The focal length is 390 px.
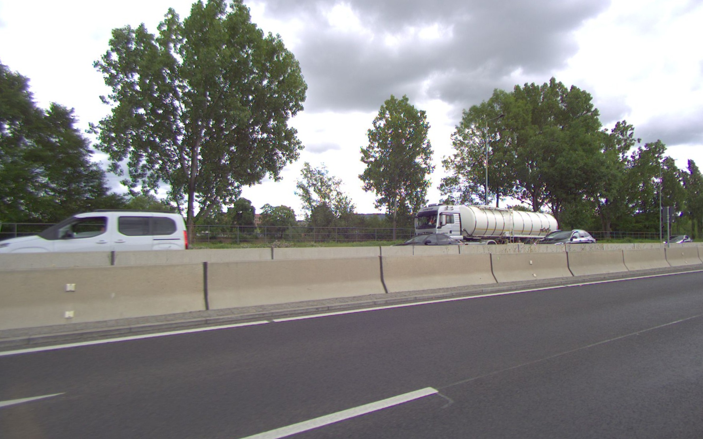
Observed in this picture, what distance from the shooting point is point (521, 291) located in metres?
8.77

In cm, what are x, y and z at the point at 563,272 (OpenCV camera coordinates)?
(643, 153, 1160)

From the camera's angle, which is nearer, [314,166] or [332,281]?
[332,281]

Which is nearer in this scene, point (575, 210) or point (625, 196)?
point (575, 210)

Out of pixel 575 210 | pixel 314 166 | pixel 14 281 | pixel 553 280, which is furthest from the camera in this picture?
pixel 575 210

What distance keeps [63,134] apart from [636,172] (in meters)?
67.8

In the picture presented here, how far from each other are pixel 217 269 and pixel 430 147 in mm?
34393

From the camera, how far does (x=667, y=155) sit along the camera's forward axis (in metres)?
61.5

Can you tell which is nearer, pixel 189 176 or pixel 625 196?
pixel 189 176

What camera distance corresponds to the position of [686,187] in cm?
6624

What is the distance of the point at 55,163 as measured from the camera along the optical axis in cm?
2516

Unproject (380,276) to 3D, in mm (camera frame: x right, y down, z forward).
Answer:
(623, 1156, 8195)

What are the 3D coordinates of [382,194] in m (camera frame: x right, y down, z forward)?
(3.25, -2.51, 40.71)

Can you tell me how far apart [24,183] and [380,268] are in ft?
79.2

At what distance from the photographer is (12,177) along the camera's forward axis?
74.1 ft

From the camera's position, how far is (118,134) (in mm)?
27849

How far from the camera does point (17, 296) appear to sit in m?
5.19

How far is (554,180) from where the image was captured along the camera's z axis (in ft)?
124

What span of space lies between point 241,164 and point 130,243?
65.7 ft

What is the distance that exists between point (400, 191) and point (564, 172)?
17.1 metres

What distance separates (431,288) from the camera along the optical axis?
28.1ft

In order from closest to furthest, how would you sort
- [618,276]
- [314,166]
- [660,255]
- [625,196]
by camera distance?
[618,276] < [660,255] < [314,166] < [625,196]

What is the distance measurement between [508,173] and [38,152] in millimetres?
39820
